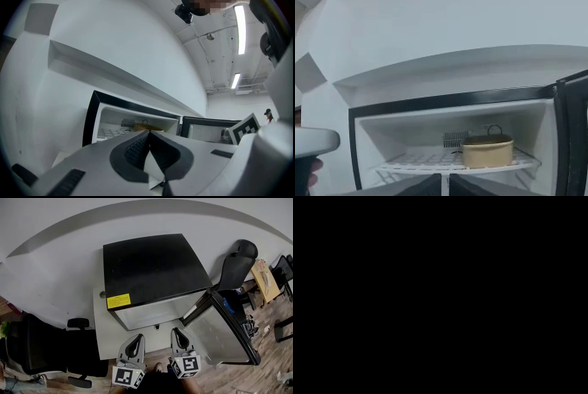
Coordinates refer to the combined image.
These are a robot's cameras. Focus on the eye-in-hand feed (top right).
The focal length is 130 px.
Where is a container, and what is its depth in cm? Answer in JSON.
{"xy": [487, 151], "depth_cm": 23.0}
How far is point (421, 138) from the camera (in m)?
0.426
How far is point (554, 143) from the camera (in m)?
0.176
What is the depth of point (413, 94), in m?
0.722
